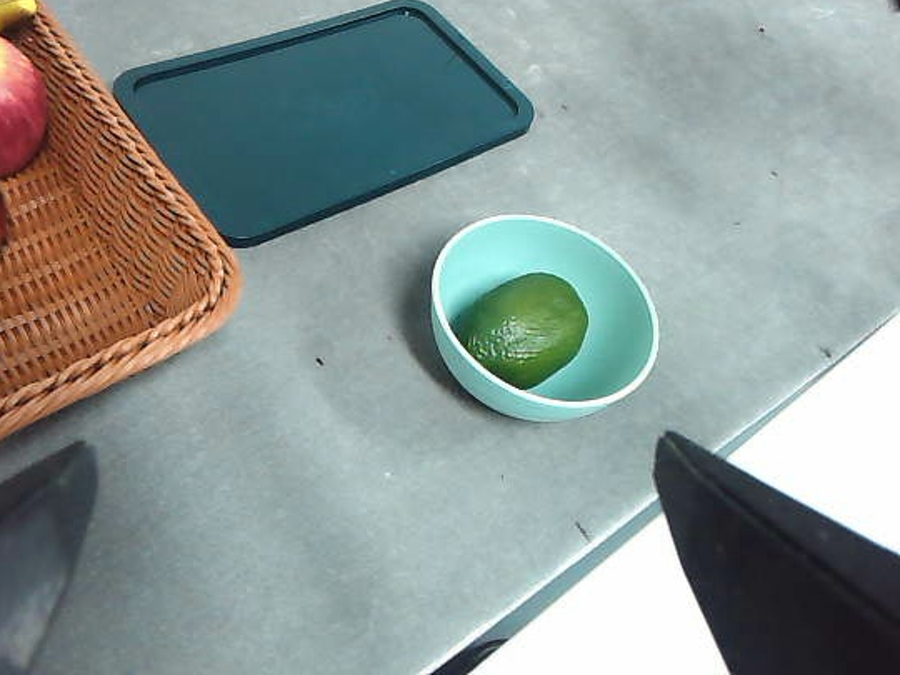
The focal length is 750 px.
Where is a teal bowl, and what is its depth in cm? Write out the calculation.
Location: (494, 250)
Edge pixels: (432, 318), (657, 318)
Span in the image = 657 - 432 = 225 px
True span ~ 12.0 cm
Depth = focal length * true span / span in the image = 750 * 12.0 / 225 = 40.0 cm
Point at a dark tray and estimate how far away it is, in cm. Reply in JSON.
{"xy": [284, 129], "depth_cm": 50.9}
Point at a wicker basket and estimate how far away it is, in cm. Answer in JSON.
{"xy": [112, 274], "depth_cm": 40.9}
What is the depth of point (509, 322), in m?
0.388
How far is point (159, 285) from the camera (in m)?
0.394
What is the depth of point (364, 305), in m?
0.439
